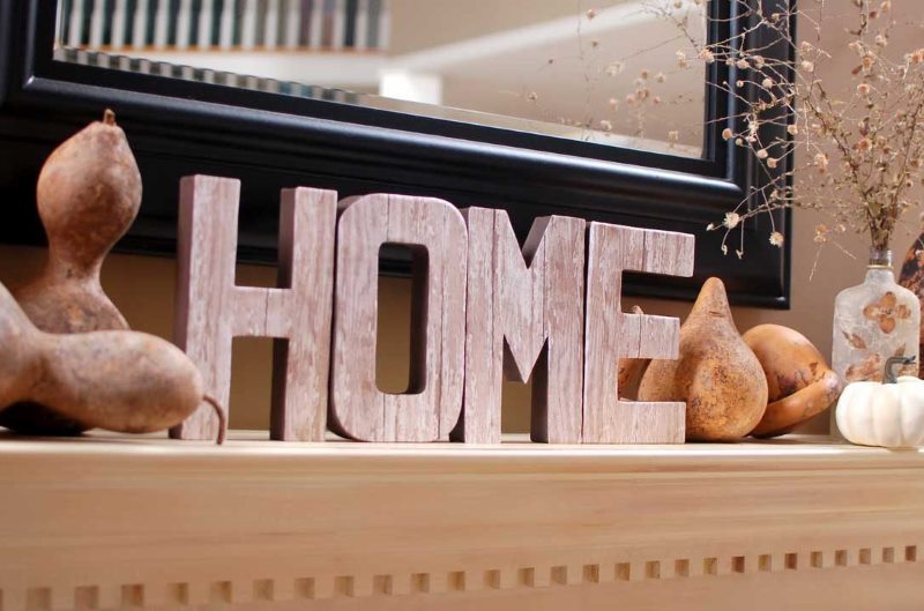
How far away does the wooden home sign sit from the point where this was shot? No need to be exact. -> about 1.3 m
the depth at the brown pear-shaped gourd at pixel [710, 373]? No need to be exact. -> about 1.5 m
What's the grasp width for the brown pear-shaped gourd at pixel [710, 373]? No need to be exact. -> about 0.1 m
Could you estimate how far the frosted glass vase at pixel [874, 323] is from the camera? No need to be exact. -> about 1.6 m
Sanity check: how long is the wooden home sign really? No need to be exact. -> about 0.4 m
How far from the wooden home sign at pixel [449, 319] is the brown pear-shaped gourd at pixel [710, 373]? No need to be exact. -> about 0.3 m
